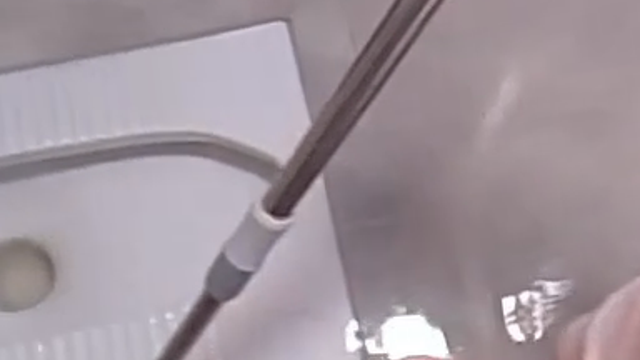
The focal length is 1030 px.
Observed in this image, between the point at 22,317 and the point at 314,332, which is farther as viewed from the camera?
the point at 22,317

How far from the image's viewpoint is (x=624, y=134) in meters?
1.313

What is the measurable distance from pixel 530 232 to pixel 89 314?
0.598m

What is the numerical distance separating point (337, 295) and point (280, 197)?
0.482 m

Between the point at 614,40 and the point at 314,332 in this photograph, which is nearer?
the point at 314,332

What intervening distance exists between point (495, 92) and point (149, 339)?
54.0 centimetres

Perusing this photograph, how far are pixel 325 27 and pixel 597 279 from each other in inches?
18.36

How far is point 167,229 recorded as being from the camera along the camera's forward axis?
1.431 m

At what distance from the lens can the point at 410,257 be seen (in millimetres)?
1307

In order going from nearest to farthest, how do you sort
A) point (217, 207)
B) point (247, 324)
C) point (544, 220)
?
point (247, 324) < point (544, 220) < point (217, 207)

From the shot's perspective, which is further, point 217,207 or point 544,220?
point 217,207

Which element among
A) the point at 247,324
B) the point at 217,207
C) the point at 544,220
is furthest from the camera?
the point at 217,207

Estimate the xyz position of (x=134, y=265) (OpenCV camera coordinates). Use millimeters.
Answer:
(-258, 119, 1426)

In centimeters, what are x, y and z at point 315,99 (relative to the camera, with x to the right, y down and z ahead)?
(-0.6, -10.5, 134.9)

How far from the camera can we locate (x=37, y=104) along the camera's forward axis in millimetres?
1360

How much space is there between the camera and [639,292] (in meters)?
0.662

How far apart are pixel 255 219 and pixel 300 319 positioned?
44.4cm

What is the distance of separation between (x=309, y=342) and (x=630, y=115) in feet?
1.634

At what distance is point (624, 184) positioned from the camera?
129.6cm

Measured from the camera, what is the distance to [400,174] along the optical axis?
131.7 centimetres

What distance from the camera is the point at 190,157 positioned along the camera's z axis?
1408 millimetres

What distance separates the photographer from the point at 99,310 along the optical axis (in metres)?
1.413

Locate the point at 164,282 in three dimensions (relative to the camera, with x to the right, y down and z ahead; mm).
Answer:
(-218, 143, 1437)
